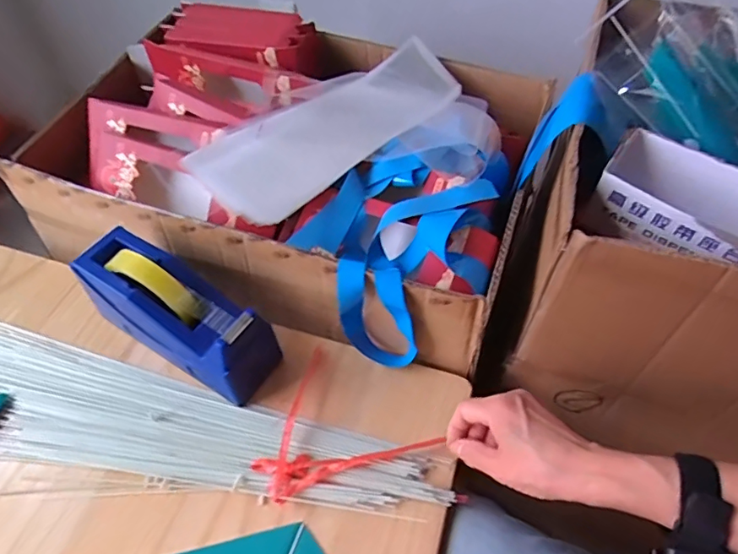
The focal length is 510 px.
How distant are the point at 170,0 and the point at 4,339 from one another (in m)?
1.04

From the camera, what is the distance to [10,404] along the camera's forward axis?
1.663ft

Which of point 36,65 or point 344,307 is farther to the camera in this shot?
point 36,65

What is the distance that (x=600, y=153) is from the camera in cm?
47.5

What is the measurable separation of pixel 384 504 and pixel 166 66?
0.61 m

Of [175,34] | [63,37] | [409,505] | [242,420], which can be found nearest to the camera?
[409,505]

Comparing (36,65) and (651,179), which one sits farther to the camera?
(36,65)

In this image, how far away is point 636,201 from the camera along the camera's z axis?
1.412ft

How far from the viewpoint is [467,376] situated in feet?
1.76

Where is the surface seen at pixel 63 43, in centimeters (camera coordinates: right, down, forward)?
(-82.8, -63.3, 139.0)

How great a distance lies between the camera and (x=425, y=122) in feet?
2.03

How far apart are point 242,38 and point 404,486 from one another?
615 millimetres

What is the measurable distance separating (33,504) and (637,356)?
55.7cm

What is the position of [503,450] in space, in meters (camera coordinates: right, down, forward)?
(0.102, 0.131, 0.388)

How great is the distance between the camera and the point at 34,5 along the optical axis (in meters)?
1.31

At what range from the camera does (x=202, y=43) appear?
0.72 metres

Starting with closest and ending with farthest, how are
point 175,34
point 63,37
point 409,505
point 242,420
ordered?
1. point 409,505
2. point 242,420
3. point 175,34
4. point 63,37

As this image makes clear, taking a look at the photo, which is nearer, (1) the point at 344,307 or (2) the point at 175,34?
(1) the point at 344,307

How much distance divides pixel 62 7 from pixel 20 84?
11.23 inches

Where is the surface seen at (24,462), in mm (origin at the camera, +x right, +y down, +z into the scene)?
(-321, 172, 477)

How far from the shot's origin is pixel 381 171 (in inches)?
22.17

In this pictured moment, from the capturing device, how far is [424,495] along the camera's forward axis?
451mm

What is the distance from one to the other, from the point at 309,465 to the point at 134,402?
18.8 centimetres
